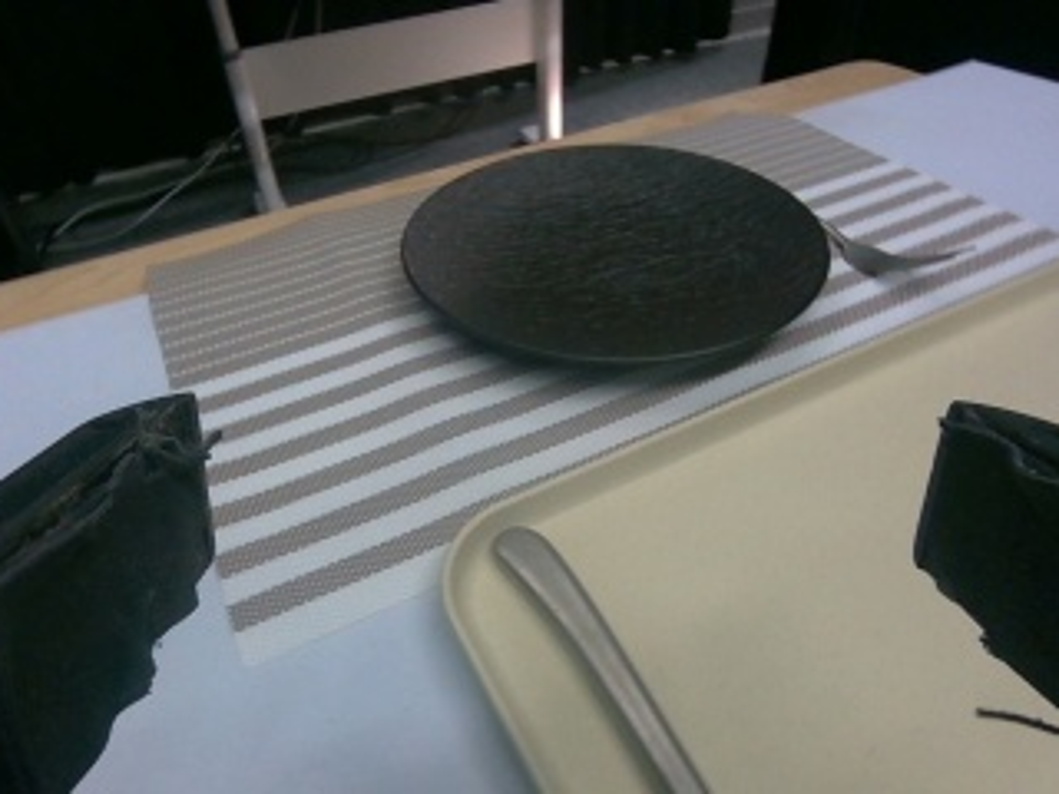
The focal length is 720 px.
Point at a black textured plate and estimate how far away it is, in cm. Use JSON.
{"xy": [600, 256], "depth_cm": 37.4}
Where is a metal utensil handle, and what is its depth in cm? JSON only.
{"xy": [527, 554], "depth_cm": 23.9}
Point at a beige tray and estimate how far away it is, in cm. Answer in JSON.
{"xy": [733, 537], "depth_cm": 24.5}
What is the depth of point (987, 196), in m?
0.417
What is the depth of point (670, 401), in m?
0.300
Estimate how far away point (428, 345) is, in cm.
33.6
